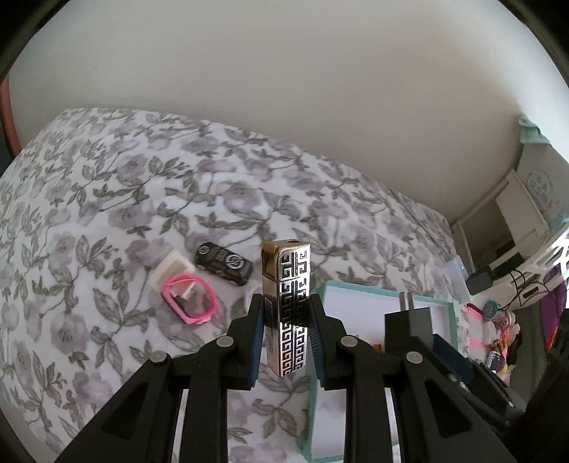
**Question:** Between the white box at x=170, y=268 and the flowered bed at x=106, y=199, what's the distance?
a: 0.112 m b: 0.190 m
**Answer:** b

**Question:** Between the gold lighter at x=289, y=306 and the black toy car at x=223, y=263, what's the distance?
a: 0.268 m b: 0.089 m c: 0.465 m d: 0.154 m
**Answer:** d

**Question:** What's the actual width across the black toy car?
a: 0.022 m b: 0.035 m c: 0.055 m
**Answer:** b

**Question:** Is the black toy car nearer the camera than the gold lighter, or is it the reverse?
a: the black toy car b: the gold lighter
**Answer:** b

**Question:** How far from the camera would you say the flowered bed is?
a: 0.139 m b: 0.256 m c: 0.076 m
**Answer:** b

